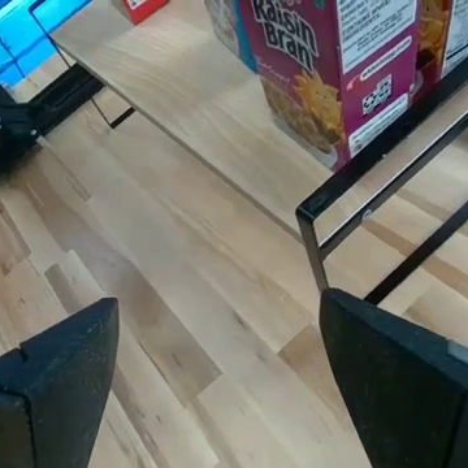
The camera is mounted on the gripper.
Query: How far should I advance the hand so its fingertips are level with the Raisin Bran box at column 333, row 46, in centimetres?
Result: About 7.9 cm
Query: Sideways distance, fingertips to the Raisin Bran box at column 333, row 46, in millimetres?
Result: 48 mm to the right
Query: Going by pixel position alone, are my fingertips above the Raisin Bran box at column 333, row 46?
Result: No
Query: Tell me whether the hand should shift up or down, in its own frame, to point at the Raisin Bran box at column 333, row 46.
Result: Up
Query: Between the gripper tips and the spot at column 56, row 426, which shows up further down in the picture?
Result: The spot at column 56, row 426
